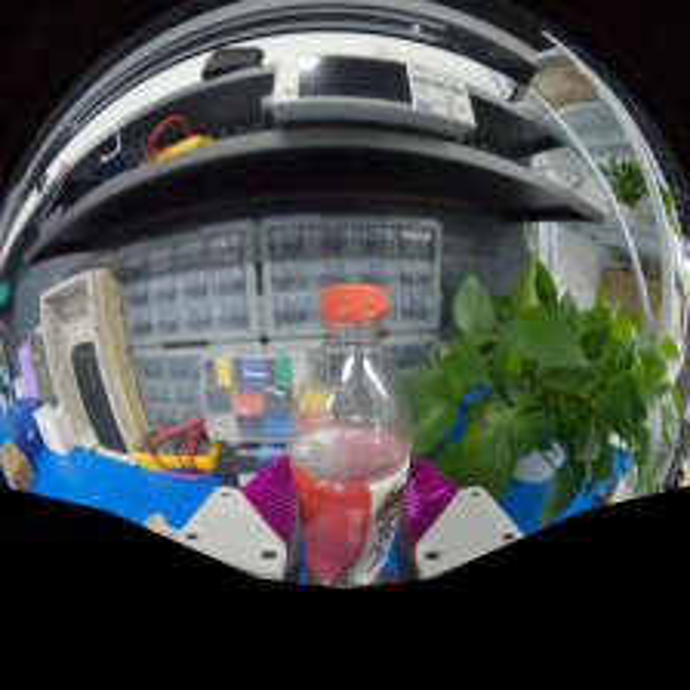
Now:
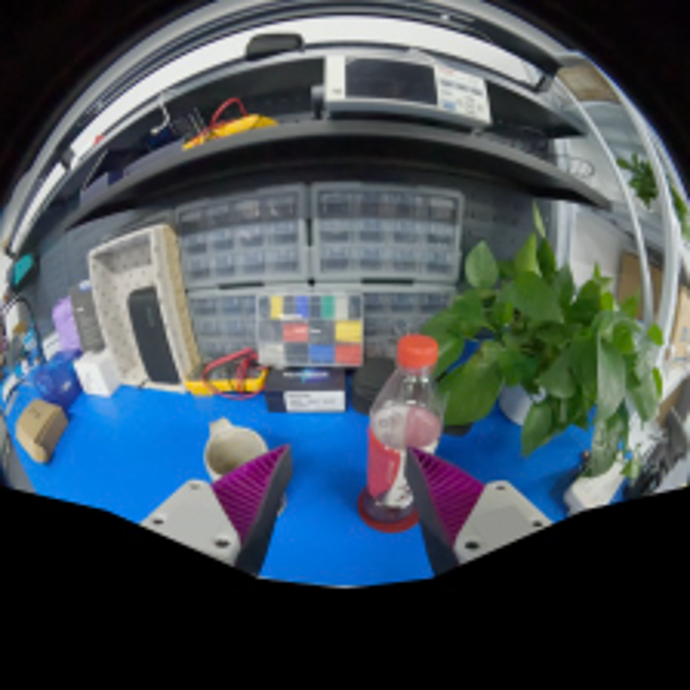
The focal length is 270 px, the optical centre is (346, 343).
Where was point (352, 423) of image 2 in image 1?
hidden
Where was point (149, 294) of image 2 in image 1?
[88, 350]
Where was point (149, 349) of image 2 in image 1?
[95, 412]
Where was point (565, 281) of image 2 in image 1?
[568, 312]
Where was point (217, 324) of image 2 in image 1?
[164, 389]
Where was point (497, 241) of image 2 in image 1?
[477, 278]
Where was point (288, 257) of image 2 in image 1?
[235, 310]
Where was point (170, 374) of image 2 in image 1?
[118, 442]
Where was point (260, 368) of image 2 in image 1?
[211, 442]
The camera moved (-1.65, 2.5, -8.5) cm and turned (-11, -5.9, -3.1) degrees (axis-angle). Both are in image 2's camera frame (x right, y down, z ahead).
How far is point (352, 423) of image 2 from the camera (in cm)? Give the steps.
Same point in image 1: hidden, so can't triangulate
Depth by eye ≈ 44.2 cm
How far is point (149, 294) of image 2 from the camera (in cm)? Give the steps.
Same point in image 1: (88, 350)
Lens distortion: too large to triangulate
Depth by eye ≈ 39.8 cm
